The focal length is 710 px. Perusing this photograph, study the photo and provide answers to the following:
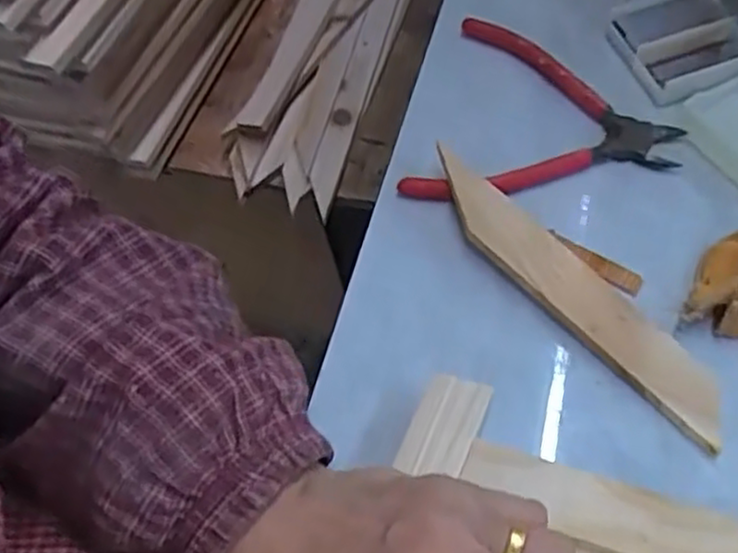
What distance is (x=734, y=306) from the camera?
30.6 centimetres

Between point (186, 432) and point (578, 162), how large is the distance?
247 millimetres

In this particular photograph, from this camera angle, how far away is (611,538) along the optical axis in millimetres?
265

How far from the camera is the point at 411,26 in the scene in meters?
0.83

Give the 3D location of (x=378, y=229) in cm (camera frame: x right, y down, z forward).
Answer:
(0.7, -2.4, 37.5)

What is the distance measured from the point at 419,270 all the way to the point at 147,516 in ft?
0.56

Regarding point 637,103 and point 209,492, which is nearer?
point 209,492

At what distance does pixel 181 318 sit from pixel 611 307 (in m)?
0.18

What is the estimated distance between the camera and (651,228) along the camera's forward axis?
35.3 centimetres

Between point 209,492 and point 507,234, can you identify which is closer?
point 209,492

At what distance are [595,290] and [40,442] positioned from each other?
0.752ft

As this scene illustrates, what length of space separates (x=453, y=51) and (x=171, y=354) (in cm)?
28.1

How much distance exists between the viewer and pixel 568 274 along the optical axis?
12.76 inches

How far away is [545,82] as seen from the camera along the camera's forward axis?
419 millimetres

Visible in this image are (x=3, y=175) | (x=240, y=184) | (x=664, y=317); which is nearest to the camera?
(x=3, y=175)

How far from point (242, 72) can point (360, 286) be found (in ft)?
1.61

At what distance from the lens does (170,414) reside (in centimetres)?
24.7

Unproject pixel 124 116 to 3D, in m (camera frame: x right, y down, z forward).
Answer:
(-0.207, -0.137, 0.675)

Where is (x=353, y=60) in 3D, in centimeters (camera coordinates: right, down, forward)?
(-1.2, -22.3, 76.9)

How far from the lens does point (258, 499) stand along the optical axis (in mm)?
251

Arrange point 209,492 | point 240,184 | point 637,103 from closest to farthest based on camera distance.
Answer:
point 209,492 → point 637,103 → point 240,184

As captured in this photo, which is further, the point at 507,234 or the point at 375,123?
the point at 375,123

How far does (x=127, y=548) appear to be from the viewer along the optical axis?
10.14 inches
